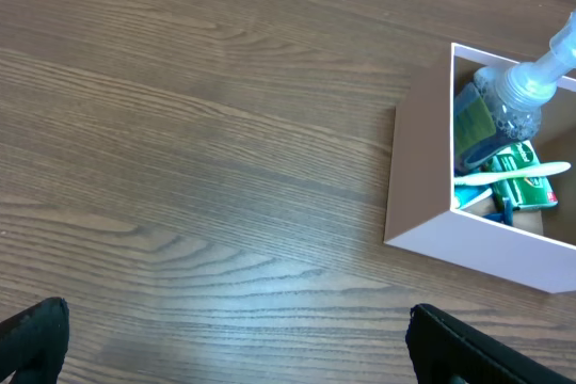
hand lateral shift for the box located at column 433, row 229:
right by 16.5 cm
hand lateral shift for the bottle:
right by 23.2 cm
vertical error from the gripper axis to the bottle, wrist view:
up by 1.0 cm
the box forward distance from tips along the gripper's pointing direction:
18.1 cm
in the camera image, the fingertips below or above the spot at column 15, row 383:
above
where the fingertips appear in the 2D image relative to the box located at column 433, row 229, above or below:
below
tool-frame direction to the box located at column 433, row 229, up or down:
down
